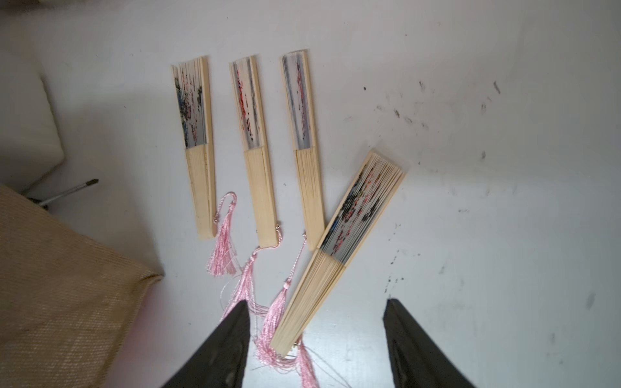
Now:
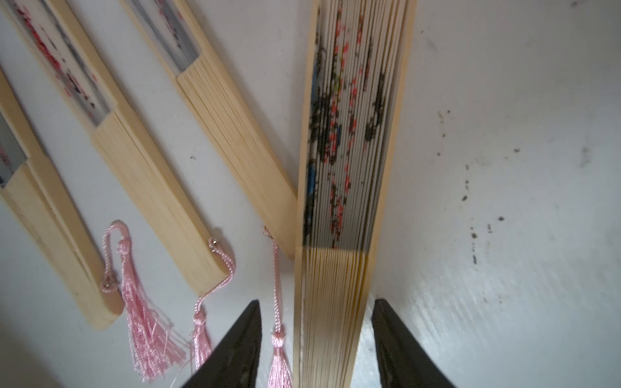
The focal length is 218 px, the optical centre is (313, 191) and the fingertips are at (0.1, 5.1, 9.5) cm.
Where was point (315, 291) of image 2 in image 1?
[314, 271]
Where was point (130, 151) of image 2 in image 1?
[259, 168]
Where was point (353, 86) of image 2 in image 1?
[366, 197]
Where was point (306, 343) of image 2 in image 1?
[298, 294]
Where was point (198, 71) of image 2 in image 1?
[307, 153]
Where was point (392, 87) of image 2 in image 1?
[380, 205]
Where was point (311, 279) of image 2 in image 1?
[316, 264]
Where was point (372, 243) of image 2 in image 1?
[347, 261]
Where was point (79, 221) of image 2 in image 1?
[214, 183]
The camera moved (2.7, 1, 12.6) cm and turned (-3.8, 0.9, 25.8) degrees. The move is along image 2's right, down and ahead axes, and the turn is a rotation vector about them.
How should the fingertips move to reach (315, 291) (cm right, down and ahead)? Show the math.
Match in image 1: (314, 271)
Lens distortion: small, but non-square pixels can throw off triangulation
Depth: about 10.2 cm
Right of the camera: about 0.1 cm
Down from the camera: about 4.4 cm
Offset = (right, down, depth) - fingertips = (0.1, 4.4, 10.2) - (0.1, 5.1, 9.5) = (0.0, -0.7, 0.7) cm
Is that point where the fingertips would close? maybe
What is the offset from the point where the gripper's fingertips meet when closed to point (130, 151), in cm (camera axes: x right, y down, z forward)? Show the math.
Match in image 1: (259, 168)
Lens distortion: small
With the camera's turn undone = (259, 168) rotated by (3.8, -0.9, -25.8) degrees = (247, 181)
Shift in x = 247 - 130 = 117 px
Pixels from centre = 247 - 313 = -66 px
Depth = (focal length * move right - pixels from centre * move ahead) / shift = (218 * 2.7 - (-66) * 12.6) / 117 = (588.6 - (-831.6)) / 117 = 1420.2 / 117 = 12.1 cm
Right of the camera = (x - centre x) * depth / focal length = (130 - 313) * 12.1 / 218 = -10.2 cm
Down from the camera = (y - centre y) * depth / focal length = (151 - 191) * 12.1 / 218 = -2.2 cm
Offset = (right, down, depth) - fingertips = (-10.2, -2.2, 12.1) - (0.1, 5.1, 9.5) = (-10.3, -7.3, 2.6) cm
Is that point where the fingertips would close? no
